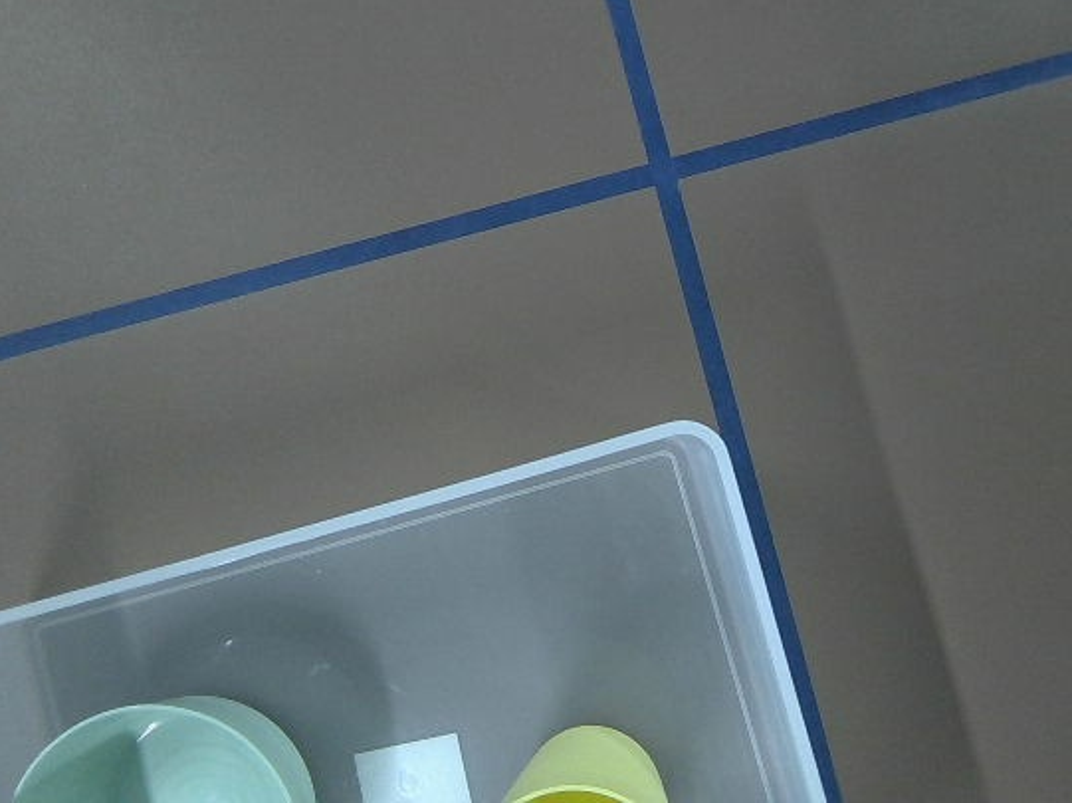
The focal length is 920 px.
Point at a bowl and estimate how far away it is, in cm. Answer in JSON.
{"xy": [161, 758], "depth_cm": 38.9}
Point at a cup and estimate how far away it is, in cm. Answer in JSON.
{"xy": [587, 772], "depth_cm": 33.0}
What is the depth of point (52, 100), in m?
0.41
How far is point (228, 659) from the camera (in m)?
0.39
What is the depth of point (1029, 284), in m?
0.39
